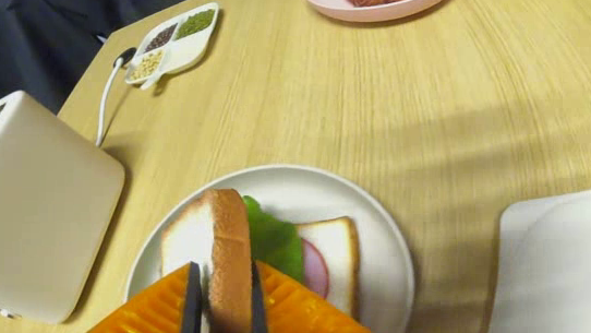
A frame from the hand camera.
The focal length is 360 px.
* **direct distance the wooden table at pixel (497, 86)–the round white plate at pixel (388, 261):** 17.4 cm
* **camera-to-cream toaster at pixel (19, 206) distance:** 22.7 cm
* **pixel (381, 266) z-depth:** 20.2 cm
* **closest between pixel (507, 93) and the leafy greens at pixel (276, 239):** The leafy greens at pixel (276, 239)
